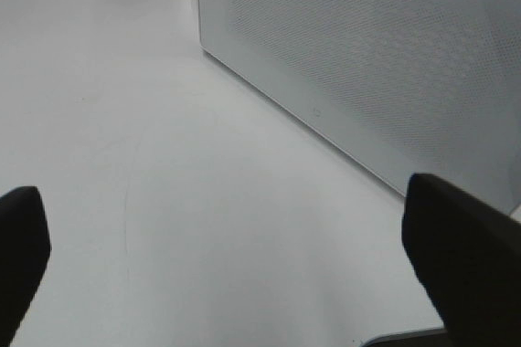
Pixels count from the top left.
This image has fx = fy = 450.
(1) Tell me the up/down offset of the white box-shaped microwave oven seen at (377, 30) relative to the end effector's line of sight in the wrist image.
Solution: Target offset 2.0 cm up.
(2) How far in the gripper's pointing direction does the white box-shaped microwave oven lie beyond the fingertips?
Solution: Approx. 20.7 cm.
(3) Is the white box-shaped microwave oven on the gripper's right or left side?
Solution: Pretty sure it's right.
